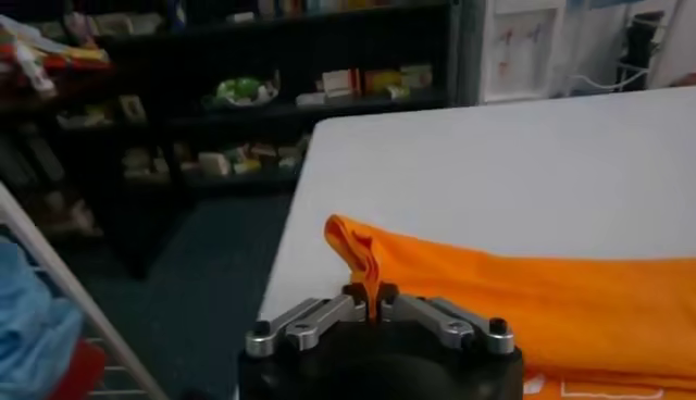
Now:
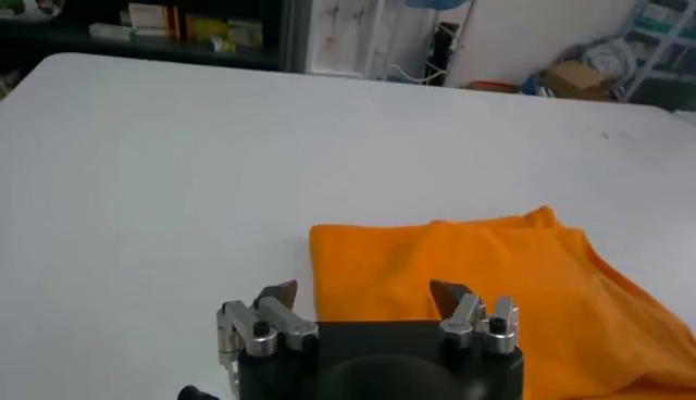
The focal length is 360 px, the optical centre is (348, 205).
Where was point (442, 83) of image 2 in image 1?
[643, 84]
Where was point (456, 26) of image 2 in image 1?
[659, 14]
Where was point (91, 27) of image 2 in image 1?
[297, 98]
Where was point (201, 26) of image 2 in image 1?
[378, 79]
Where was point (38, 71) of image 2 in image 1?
[313, 136]
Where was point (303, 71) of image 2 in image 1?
[476, 101]
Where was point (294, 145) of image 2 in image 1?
[540, 169]
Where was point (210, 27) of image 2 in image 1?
[385, 78]
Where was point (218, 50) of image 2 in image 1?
[394, 97]
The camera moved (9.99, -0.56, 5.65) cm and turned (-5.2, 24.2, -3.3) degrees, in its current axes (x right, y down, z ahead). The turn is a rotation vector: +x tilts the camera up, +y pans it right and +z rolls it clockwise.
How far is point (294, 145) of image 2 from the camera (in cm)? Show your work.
Same point in image 1: (540, 169)
Lens distortion: small
With the camera's turn undone = (540, 169) rotated by (5.2, -24.2, 3.3) degrees = (376, 147)
Shift in x = 376 − 294 = 82 px
Pixels from centre = 376 − 348 = 28 px
Depth = (focal length × move right − pixels from centre × move ahead) / shift = (360 × 9.99 − 28 × 5.65) / 82 = (3596.4 − 158.2) / 82 = 3438.2 / 82 = 41.9 cm
